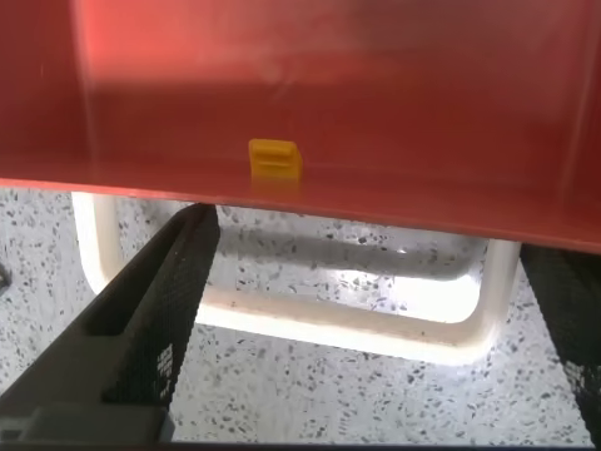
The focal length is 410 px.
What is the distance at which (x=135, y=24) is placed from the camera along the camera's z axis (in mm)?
155

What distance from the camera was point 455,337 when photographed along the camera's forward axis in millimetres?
138

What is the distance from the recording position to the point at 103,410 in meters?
0.064

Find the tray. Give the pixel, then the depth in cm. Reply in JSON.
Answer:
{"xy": [349, 87], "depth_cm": 14.2}

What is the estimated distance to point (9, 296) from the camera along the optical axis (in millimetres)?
234

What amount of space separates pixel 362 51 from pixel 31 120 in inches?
4.54

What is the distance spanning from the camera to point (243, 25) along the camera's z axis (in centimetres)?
14.5

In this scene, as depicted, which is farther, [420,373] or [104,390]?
[420,373]

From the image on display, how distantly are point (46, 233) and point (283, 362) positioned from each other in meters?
0.136

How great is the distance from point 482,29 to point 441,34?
13 mm

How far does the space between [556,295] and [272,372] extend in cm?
13.8

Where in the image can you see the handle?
(349, 318)

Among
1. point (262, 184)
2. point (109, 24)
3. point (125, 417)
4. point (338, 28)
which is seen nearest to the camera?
point (125, 417)

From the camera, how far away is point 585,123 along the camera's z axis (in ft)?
0.401

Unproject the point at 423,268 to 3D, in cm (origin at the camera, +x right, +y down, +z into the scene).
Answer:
(5.0, 1.8, 16.1)

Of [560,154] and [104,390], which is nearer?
[104,390]

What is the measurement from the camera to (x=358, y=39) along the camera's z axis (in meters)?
0.136

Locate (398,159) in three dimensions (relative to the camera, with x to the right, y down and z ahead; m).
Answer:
(0.035, -0.023, 0.143)

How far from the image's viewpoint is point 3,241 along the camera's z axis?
0.225m
